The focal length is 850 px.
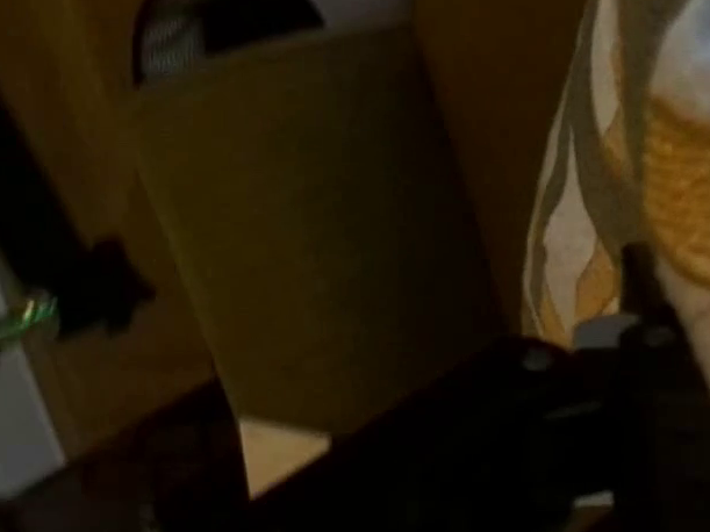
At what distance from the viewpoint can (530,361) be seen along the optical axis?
0.386 ft

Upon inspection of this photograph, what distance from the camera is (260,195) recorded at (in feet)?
3.12

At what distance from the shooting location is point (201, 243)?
1.00 metres

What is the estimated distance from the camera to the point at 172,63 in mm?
1408

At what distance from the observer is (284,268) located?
965mm

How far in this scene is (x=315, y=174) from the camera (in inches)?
37.29

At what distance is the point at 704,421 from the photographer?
3.76 inches
